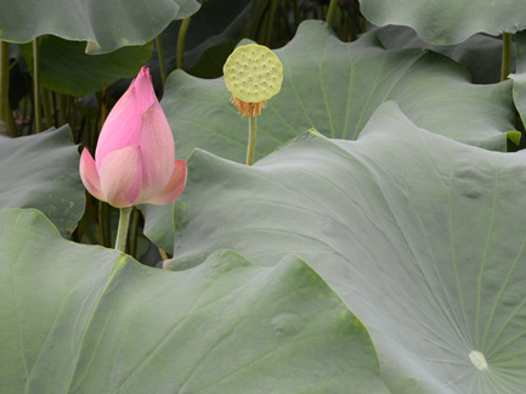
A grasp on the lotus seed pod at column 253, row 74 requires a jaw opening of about 0.06 meters.
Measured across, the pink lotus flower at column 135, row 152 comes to 0.09 meters.
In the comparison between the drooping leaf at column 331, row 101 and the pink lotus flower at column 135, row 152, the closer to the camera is the pink lotus flower.
